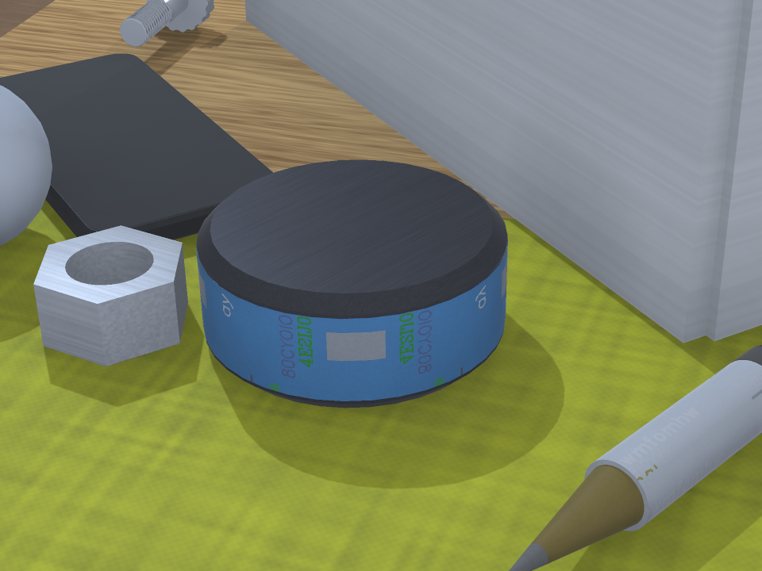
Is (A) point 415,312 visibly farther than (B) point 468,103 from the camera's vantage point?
No

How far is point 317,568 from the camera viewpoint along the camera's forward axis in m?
0.337

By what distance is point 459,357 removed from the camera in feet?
1.283

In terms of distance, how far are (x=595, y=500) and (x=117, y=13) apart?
0.388 m

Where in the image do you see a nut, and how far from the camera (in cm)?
(115,308), 40.3 cm

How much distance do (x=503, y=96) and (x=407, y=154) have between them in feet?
0.210

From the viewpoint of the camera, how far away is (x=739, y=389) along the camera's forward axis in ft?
1.195

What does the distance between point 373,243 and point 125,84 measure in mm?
195

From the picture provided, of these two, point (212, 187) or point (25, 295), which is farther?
point (212, 187)

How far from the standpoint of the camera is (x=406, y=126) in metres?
0.526

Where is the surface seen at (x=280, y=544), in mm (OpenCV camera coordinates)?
(-23, 60, 345)

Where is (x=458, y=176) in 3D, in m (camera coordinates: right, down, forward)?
(0.026, -0.037, 0.502)

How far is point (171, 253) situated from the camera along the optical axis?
423 mm

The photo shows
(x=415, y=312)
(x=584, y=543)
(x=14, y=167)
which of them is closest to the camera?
(x=584, y=543)

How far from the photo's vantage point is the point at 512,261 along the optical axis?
45.7 centimetres

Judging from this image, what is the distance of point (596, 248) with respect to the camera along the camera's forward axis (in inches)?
17.24

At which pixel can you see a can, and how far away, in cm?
(352, 282), 37.8 cm

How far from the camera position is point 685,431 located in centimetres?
35.0

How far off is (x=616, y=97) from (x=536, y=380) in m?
0.081
